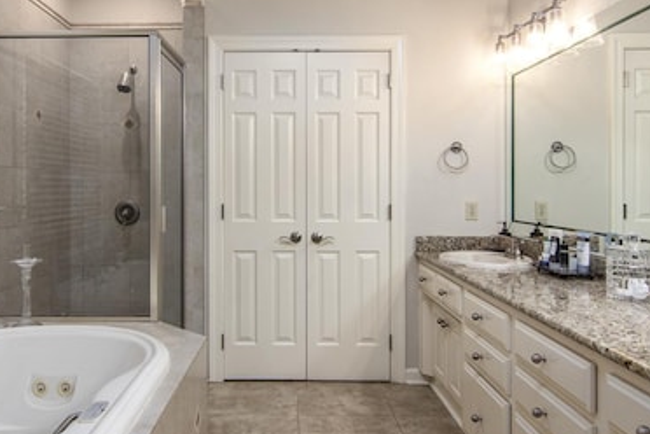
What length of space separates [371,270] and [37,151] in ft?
6.80

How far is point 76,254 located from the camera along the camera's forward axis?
2.44 metres

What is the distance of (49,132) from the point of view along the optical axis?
2.38 meters

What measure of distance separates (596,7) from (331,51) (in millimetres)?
1380

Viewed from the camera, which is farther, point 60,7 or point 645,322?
point 60,7

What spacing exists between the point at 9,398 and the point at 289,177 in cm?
180

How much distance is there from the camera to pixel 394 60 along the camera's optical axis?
287 cm

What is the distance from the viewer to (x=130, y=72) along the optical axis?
2.34m

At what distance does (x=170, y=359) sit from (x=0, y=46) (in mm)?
1782

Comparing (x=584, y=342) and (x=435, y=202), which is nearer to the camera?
(x=584, y=342)

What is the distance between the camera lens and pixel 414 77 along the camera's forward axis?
289 cm

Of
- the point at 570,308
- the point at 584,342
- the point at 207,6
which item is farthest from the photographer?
the point at 207,6

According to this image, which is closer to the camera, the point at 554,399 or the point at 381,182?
the point at 554,399

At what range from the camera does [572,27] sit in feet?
7.64

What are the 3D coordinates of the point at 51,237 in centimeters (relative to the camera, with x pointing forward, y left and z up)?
(241, 152, -11)

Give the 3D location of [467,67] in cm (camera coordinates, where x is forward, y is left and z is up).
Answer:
(292, -88, 95)

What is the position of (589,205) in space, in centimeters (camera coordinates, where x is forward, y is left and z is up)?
(221, -119, 6)

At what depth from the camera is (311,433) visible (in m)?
2.36

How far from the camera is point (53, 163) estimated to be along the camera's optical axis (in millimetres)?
2389

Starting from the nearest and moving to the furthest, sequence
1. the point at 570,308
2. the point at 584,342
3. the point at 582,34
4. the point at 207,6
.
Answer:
the point at 584,342 < the point at 570,308 < the point at 582,34 < the point at 207,6

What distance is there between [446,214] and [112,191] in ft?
6.61

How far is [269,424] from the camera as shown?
242cm

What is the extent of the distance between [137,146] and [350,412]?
73.5 inches
